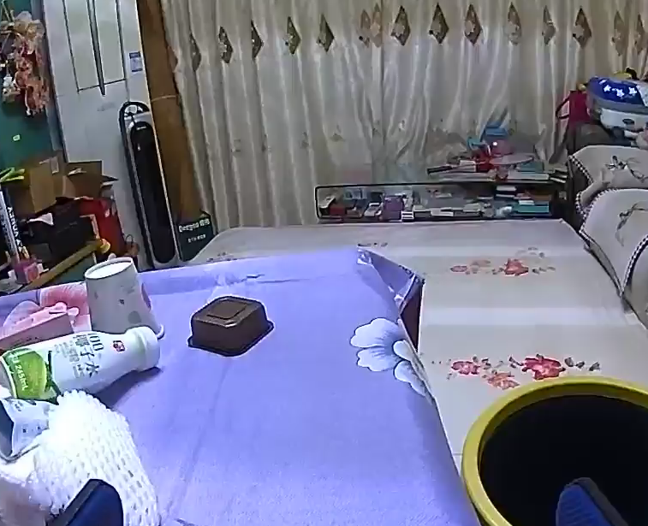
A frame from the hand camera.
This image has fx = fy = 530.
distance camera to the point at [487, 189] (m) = 2.627
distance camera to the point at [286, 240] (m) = 2.587
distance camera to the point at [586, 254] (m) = 1.994
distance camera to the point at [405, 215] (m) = 2.629
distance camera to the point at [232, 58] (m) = 2.857
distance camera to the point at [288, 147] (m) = 2.992
